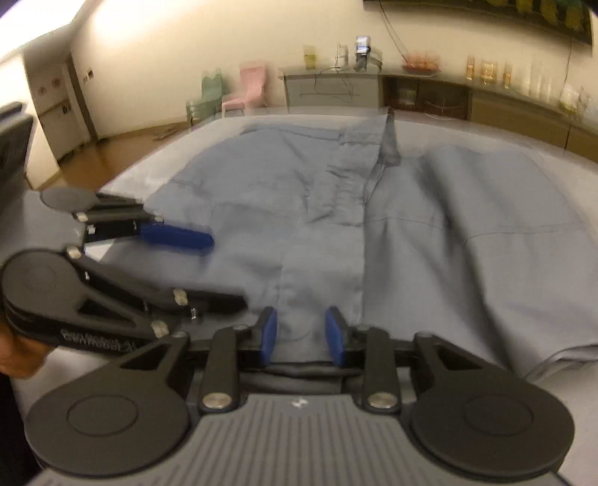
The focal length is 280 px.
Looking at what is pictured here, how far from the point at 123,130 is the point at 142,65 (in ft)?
4.497

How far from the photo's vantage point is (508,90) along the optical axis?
3.368 feet

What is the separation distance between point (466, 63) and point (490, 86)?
26.0cm

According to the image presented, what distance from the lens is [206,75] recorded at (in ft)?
7.171

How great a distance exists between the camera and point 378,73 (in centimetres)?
127.2

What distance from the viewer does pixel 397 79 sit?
1.427 meters

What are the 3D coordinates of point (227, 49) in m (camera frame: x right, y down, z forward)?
(-0.657, -1.877, 1.896)

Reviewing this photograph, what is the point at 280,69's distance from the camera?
6.116ft

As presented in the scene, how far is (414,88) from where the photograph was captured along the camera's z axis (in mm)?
1418

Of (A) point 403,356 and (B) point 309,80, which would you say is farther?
(B) point 309,80

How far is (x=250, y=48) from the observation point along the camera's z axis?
181.5 centimetres

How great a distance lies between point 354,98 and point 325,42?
622 mm

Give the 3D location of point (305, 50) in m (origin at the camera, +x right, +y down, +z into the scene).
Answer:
(0.030, -1.577, 1.655)

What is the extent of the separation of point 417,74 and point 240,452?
178.4 cm

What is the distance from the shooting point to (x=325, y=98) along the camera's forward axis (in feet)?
5.009

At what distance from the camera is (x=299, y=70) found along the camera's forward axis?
5.371ft

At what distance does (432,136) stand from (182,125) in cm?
316.9

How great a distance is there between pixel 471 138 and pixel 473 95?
104.4 cm

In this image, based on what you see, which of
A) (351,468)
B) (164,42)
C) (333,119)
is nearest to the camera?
(351,468)

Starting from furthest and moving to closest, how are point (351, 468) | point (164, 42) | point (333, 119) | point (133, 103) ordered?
point (133, 103), point (164, 42), point (333, 119), point (351, 468)

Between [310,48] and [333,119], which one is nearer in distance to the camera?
[333,119]

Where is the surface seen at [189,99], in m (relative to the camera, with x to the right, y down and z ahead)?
(-1.207, -1.747, 2.471)

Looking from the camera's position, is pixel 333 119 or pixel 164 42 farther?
pixel 164 42
